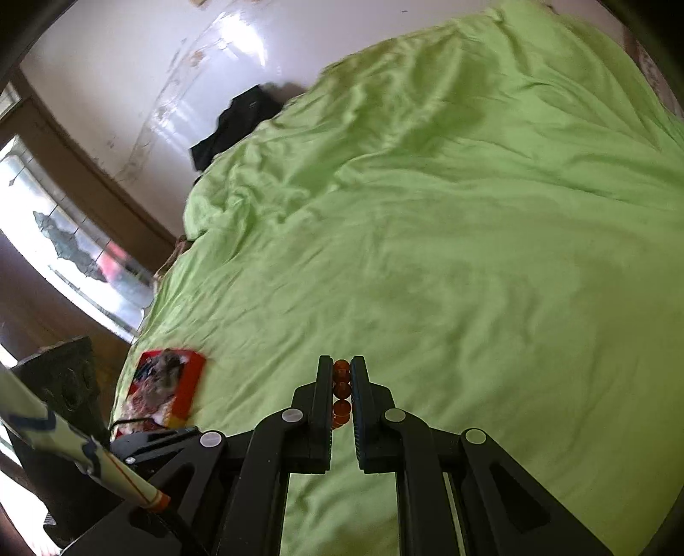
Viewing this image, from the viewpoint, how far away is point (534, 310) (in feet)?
0.500

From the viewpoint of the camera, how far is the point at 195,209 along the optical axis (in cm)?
63.6

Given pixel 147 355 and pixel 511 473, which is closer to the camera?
pixel 511 473

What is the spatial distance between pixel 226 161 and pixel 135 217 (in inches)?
34.86

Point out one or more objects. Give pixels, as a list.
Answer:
- bracelet (342,389)

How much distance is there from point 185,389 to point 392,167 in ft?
1.463

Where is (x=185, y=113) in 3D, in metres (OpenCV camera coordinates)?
(-0.541, -0.646, 0.651)

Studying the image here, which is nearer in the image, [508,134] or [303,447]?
[303,447]

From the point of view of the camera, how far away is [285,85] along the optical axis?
55.2 cm

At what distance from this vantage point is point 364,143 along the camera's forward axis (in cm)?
34.7

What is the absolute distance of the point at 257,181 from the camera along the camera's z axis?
1.551ft

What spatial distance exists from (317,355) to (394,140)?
0.296m

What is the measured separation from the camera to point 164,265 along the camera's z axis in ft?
2.686

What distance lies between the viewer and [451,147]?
0.286m

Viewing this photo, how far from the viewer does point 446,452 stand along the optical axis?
0.212 ft

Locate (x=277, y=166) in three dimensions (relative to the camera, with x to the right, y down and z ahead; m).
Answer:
(-0.112, -0.240, 0.441)

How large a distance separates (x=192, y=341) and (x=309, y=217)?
310mm

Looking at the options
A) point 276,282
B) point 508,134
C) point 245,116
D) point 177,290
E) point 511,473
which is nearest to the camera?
point 511,473
